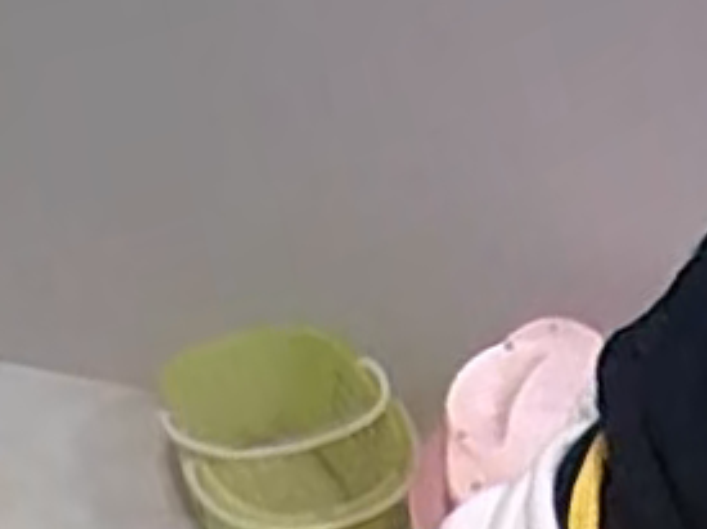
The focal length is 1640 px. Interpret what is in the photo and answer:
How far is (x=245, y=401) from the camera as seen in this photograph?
1285 mm

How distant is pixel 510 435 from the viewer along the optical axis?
1.04 metres

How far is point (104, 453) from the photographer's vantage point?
131.6 centimetres

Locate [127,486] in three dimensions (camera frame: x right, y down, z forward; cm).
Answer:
(-17.7, 17.5, 128.5)

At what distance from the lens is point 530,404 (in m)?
1.06

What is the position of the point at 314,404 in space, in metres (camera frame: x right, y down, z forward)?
(-0.030, 0.110, 1.287)

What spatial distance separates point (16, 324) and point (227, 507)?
0.50 metres

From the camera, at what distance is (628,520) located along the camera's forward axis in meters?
0.33

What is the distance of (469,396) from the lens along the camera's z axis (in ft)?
3.56

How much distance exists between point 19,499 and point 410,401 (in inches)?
12.31

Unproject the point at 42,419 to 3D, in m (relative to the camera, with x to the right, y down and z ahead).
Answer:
(-0.255, 0.128, 1.348)

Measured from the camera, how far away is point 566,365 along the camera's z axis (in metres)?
1.10

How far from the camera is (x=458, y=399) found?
3.540ft

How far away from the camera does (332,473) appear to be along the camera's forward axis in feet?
4.19
